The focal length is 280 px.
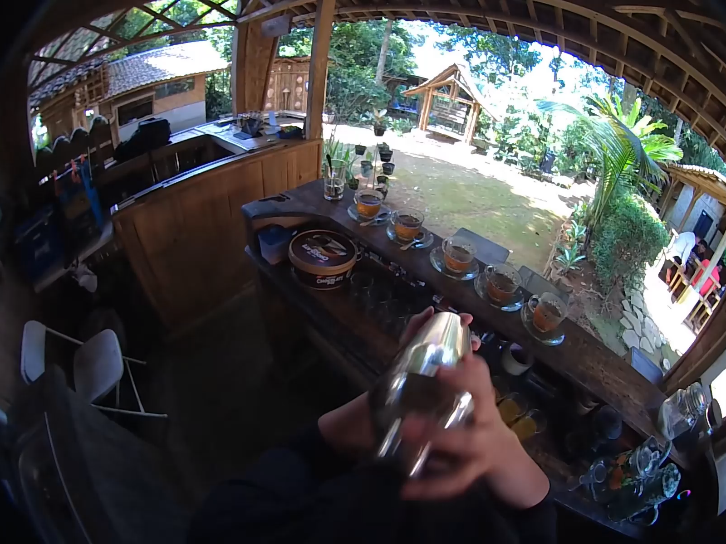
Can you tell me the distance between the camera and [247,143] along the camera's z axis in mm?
1502

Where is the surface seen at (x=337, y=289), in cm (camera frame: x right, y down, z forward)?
(-7.1, 4.8, 79.0)

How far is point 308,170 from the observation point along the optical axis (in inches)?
65.37

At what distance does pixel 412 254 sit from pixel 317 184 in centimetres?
52.5

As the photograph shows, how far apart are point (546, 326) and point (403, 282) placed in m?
0.456

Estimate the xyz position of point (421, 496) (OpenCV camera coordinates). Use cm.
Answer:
(3.4, 13.9, 12.9)

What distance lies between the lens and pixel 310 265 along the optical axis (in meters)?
0.774

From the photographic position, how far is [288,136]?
5.213 ft

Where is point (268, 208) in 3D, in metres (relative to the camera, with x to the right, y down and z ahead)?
(-0.305, -0.204, 0.846)

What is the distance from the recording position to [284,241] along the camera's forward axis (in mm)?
805

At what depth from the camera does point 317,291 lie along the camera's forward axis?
785 mm

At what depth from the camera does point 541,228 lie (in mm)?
4238

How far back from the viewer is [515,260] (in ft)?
10.684

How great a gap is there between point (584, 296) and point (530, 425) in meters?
2.687

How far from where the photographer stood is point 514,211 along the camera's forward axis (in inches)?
180.00
